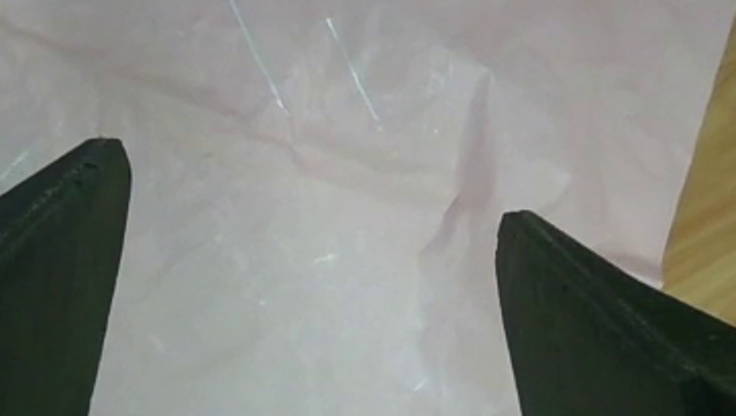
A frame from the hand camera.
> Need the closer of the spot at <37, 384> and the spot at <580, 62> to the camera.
The spot at <37, 384> is closer to the camera.
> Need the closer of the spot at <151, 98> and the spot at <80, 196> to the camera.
The spot at <80, 196> is closer to the camera.
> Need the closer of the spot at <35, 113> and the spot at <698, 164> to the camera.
The spot at <35, 113> is closer to the camera.
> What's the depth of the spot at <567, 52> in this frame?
The depth is 381 millimetres.
